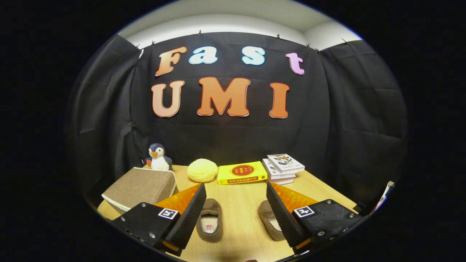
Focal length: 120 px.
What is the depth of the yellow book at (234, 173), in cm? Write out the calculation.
True size ≈ 26.7 cm
Edge pixels: (217, 176), (265, 170)
Size in pixels = sqrt((265 - 217)^2 + (176 - 170)^2) = 48 px
Distance from the camera = focal length * true size / size in pixels = 120 * 26.7 / 48 = 66.8 cm
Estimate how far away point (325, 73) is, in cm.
79.5
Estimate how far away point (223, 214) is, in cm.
36.0
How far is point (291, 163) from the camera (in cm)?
65.9
